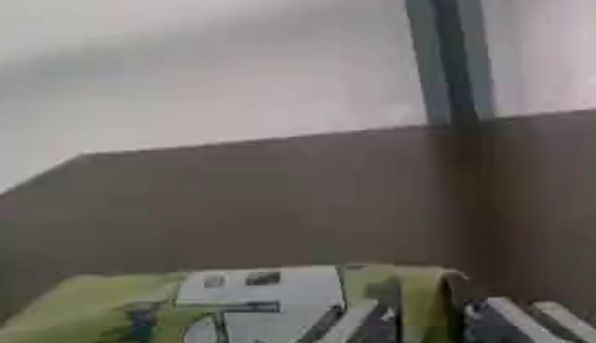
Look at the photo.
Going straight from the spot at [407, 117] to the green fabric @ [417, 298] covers 0.587 m.
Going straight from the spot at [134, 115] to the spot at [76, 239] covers 0.446 m.
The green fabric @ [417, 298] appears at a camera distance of 0.230 m.
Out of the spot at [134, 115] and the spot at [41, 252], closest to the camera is the spot at [41, 252].
